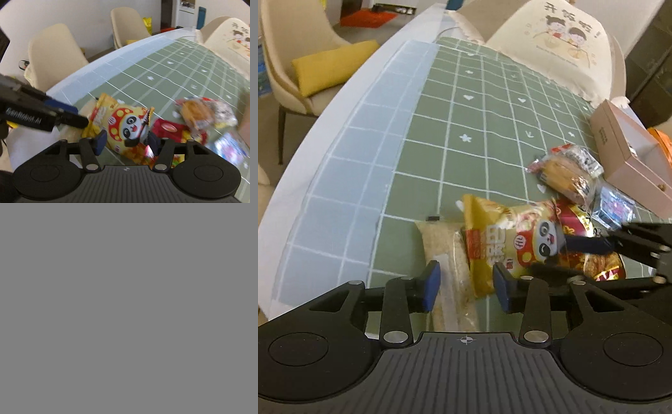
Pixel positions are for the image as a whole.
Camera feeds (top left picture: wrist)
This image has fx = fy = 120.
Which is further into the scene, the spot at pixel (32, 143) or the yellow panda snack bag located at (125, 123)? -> The spot at pixel (32, 143).
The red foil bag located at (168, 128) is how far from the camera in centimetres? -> 17.2 cm.
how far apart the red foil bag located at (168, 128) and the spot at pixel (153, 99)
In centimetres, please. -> 6.8 cm.
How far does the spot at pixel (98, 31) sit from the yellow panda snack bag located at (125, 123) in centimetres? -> 193.6 cm.
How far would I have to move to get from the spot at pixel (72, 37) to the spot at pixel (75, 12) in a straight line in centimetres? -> 95.5 cm.
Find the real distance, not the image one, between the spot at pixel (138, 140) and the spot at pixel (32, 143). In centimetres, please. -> 20.9 cm.
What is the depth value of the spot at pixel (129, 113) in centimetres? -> 14.7 cm.
